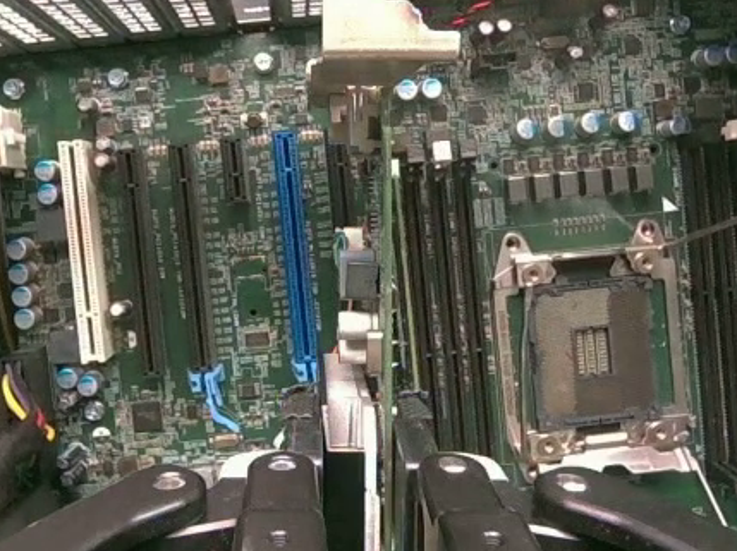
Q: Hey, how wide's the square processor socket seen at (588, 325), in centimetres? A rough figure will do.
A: Approximately 5 cm.
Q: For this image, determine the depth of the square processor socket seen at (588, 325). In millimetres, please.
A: Roughly 273 mm.
